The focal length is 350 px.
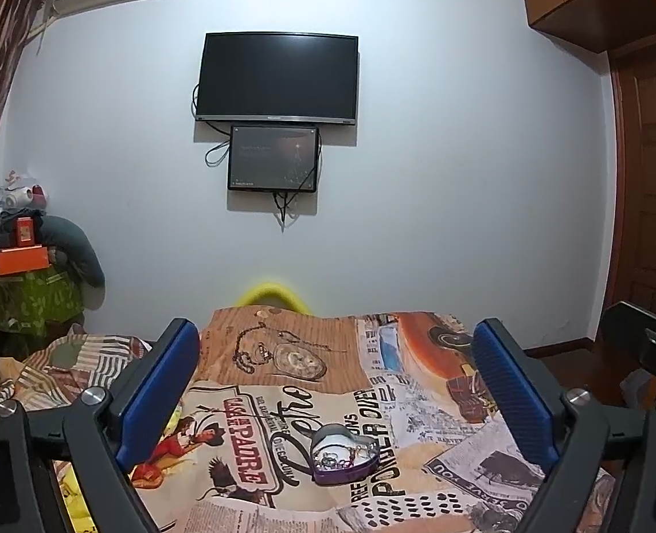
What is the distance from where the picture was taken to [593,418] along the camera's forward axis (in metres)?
0.069

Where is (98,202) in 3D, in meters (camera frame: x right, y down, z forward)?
(-1.154, -0.289, 1.481)

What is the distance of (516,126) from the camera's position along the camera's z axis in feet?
5.229

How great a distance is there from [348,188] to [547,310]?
1429mm

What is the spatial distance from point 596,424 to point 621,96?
2.474 meters

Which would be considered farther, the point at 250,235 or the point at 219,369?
the point at 250,235

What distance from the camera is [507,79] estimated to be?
1.536 meters

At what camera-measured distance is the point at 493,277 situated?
175.5cm

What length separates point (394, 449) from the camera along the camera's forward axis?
1.582 feet

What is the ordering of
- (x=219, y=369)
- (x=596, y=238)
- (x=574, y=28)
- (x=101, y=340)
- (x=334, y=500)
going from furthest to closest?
(x=596, y=238) > (x=574, y=28) > (x=101, y=340) > (x=219, y=369) > (x=334, y=500)

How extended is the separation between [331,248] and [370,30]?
3.602 feet

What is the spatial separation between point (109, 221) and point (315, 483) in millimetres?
1601

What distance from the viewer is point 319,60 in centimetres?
138.4

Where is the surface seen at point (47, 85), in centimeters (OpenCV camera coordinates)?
(-159.9, -94.9, 130.9)

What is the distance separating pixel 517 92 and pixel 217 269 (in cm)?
182.8

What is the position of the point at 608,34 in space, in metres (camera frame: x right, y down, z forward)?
(1.667, -1.306, 1.226)

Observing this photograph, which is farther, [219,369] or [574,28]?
[574,28]

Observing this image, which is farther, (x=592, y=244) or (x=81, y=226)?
(x=592, y=244)

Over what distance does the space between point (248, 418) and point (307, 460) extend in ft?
0.434

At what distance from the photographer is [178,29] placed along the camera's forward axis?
134.6 centimetres

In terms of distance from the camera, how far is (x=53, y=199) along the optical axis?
144.2cm

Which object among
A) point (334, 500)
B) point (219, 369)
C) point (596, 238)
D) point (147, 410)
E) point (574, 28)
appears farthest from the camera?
point (596, 238)

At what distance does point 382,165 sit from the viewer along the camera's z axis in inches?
62.12
